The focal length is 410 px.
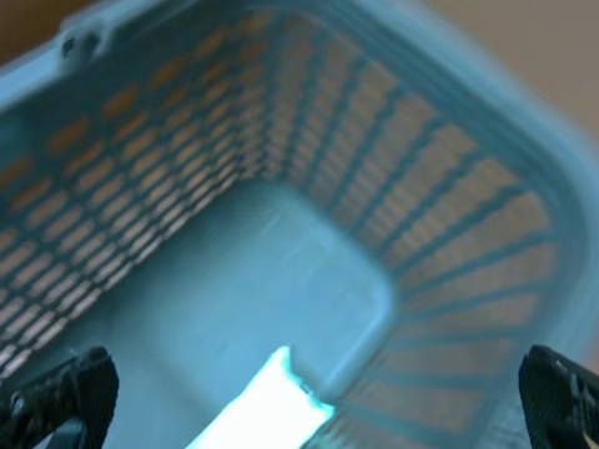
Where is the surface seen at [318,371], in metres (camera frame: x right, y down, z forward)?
(0.020, 0.147, 0.404)

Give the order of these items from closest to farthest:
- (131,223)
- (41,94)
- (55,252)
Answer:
(41,94), (55,252), (131,223)

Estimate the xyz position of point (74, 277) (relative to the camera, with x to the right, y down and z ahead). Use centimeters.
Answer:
(-18.4, 4.4, 34.0)

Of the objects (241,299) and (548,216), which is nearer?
(548,216)

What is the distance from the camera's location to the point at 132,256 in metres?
0.394

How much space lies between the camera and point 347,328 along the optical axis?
425mm

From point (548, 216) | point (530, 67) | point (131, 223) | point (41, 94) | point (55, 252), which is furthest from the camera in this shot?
point (530, 67)

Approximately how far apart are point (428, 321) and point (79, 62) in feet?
1.131

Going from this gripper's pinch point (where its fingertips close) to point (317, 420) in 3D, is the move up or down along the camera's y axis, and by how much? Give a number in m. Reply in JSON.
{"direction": "down", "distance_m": 0.155}

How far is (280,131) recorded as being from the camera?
395 mm

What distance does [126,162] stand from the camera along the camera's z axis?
0.294 metres

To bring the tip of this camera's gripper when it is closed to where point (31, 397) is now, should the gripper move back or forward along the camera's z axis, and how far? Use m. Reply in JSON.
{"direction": "back", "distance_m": 0.023}

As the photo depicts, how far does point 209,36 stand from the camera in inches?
10.49

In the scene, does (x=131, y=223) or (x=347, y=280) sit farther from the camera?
(x=347, y=280)

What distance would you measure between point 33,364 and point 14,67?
0.277m

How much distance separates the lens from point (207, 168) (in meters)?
0.395

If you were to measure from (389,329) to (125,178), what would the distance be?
28.9 centimetres

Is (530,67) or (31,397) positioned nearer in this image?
(31,397)

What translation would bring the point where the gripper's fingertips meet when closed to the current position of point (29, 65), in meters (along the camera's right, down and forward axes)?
(-0.136, -0.112, 0.109)

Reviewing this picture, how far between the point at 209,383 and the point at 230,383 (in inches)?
0.79

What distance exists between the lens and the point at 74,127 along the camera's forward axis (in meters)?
0.238

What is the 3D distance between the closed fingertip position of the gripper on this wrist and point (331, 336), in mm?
336

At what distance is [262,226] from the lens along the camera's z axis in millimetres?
459

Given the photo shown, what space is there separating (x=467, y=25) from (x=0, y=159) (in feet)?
1.532

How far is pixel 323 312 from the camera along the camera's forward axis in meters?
0.430

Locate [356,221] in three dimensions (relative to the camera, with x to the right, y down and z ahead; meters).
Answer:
(0.060, -0.003, 0.421)

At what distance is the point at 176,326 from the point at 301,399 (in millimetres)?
143
